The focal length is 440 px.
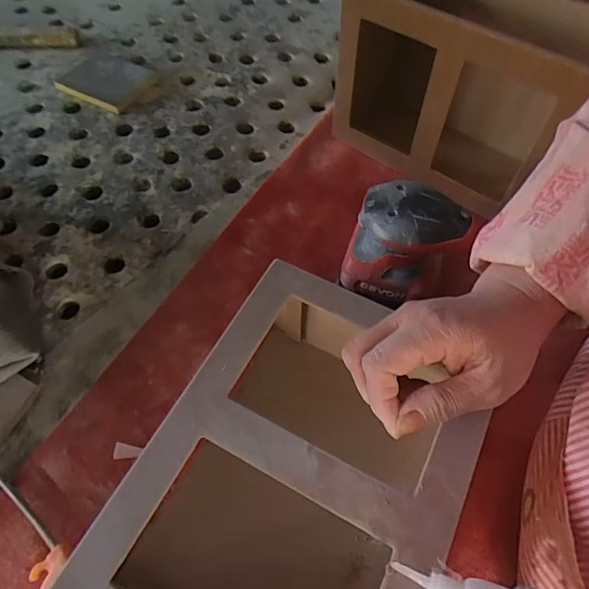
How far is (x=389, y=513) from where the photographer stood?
0.274 meters

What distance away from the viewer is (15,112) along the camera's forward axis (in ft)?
2.162

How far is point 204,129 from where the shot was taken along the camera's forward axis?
25.52 inches

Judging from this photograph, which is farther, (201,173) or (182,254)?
(201,173)

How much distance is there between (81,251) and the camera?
0.535 m

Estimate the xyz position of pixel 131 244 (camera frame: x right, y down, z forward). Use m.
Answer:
(-0.200, -0.061, 0.539)

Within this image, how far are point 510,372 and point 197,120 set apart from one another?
0.567 meters

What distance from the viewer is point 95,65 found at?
2.315 ft

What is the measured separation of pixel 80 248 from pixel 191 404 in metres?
0.324

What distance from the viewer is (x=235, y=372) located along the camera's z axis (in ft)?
1.061

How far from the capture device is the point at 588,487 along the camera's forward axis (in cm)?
29.2

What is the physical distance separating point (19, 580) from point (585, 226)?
496 millimetres

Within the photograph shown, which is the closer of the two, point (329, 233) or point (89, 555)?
point (89, 555)

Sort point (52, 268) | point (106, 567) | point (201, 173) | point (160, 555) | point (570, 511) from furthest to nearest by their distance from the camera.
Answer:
point (201, 173) > point (52, 268) > point (160, 555) > point (570, 511) > point (106, 567)

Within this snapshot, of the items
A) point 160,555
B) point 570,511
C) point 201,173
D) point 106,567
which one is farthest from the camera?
point 201,173

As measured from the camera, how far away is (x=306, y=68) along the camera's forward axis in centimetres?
73.7

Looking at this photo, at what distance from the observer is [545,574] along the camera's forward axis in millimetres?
318

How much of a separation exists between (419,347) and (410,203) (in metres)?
0.186

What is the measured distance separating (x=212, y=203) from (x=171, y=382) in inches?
9.64

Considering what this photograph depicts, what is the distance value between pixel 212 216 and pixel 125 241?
111 mm

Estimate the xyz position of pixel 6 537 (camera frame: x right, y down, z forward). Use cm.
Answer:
(-24.4, 20.6, 37.4)

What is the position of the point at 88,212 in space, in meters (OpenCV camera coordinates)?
(-0.265, -0.105, 0.567)

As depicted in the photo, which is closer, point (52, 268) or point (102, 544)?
point (102, 544)
